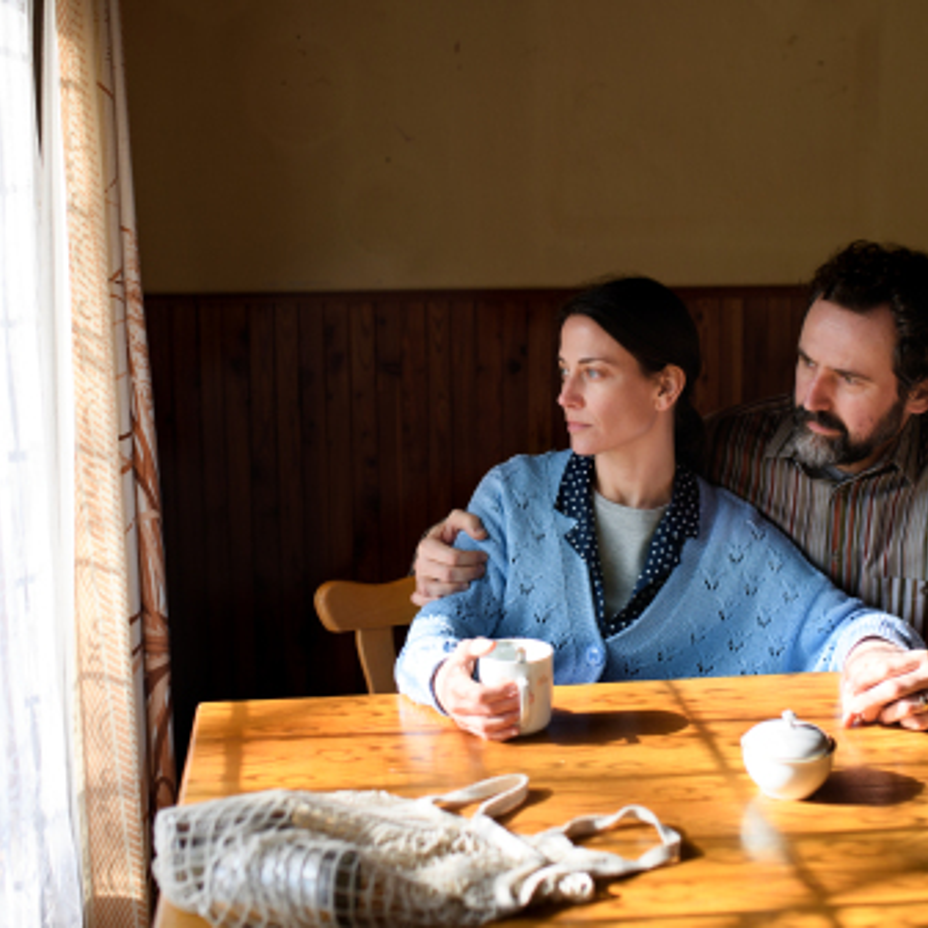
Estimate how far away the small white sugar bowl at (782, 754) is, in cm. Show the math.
Endpoints: (741, 745), (835, 745)
Real size ≈ 11.7 cm
Size in pixels = 835 − 741 = 94 px
Focal length ≈ 1230 px
Depth = focal length × real size ÷ size in pixels = 1230 × 11.7 ÷ 94 = 153.1 cm
